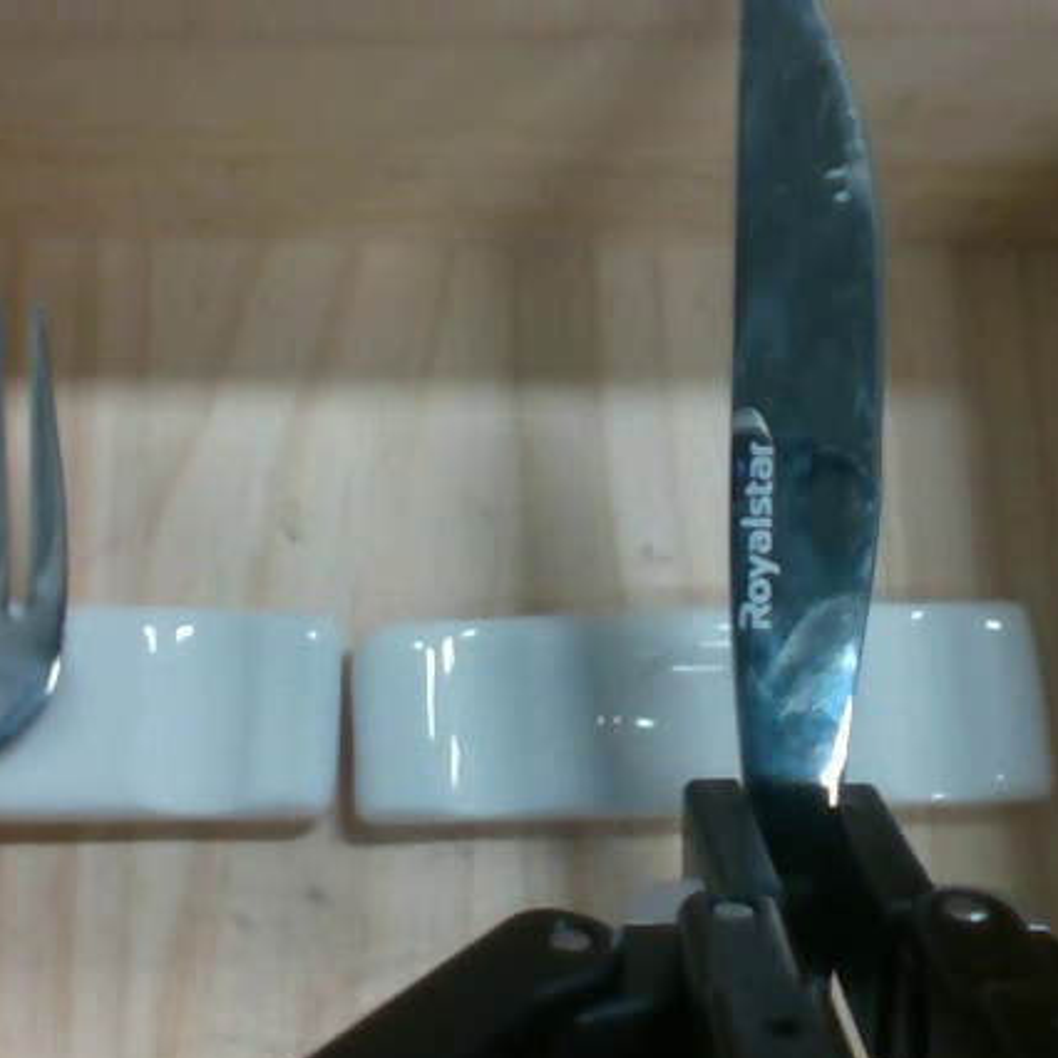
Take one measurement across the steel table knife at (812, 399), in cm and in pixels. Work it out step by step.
True size: about 1.7 cm
Edge pixels: (733, 398), (882, 400)
Size in the image = sqrt((882 - 733)^2 + (400 - 398)^2) = 149 px
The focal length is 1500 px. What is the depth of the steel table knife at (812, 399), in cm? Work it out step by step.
Distance = focal length * true size / size in the image = 1500 * 1.7 / 149 = 17.1 cm
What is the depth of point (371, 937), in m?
0.242
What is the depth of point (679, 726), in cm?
24.4
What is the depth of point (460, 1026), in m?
0.118
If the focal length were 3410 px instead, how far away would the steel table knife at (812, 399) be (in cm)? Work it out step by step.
Distance = focal length * true size / size in the image = 3410 * 1.7 / 149 = 38.9 cm
